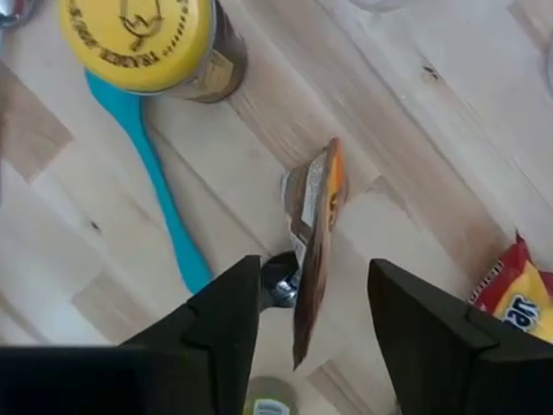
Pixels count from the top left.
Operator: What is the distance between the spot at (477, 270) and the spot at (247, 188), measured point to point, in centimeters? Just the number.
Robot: 16.1
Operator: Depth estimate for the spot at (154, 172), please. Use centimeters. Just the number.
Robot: 23.3
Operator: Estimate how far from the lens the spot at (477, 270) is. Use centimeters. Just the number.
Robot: 24.3
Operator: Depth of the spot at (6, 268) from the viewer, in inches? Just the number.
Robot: 10.3
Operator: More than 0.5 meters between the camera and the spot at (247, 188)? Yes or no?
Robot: No
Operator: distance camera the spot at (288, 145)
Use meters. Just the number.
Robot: 0.232
